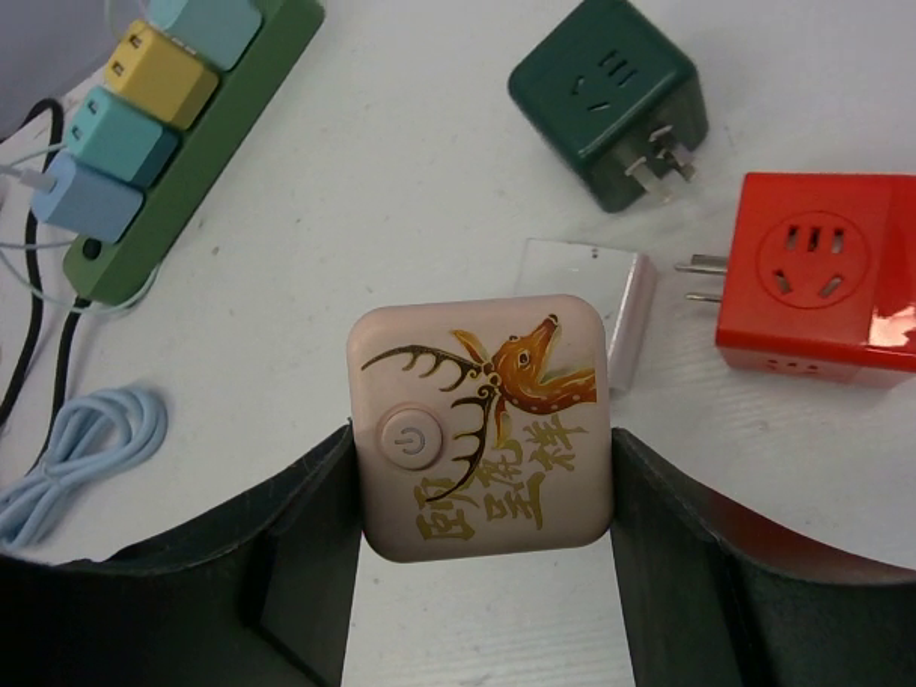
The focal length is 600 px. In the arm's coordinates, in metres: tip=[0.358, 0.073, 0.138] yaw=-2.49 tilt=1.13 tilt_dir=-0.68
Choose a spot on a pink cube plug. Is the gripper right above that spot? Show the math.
Pink cube plug: pixel (482, 392)
Where the gripper would land: (488, 442)
Gap right in the picture ≈ 0.012 m
Gap up in the picture ≈ 0.009 m
Picture right, in the arm's axes = (cos(yaw), sin(yaw)) = (cos(-2.49), sin(-2.49)) = (-0.795, -0.606)
Picture up, in the arm's axes = (-sin(yaw), cos(yaw)) = (0.606, -0.795)
Move = gap right × picture right + gap up × picture up = 0.012 × (-0.795, -0.606) + 0.009 × (0.606, -0.795) = (-0.004, -0.014) m
Target = tip + move = (0.358, 0.073) + (-0.004, -0.014) = (0.354, 0.059) m
Distance to move = √((-0.004)² + (-0.014)²) = 0.015 m
Lined up (within 0.02 m)? 0.015 < 0.02, so yes
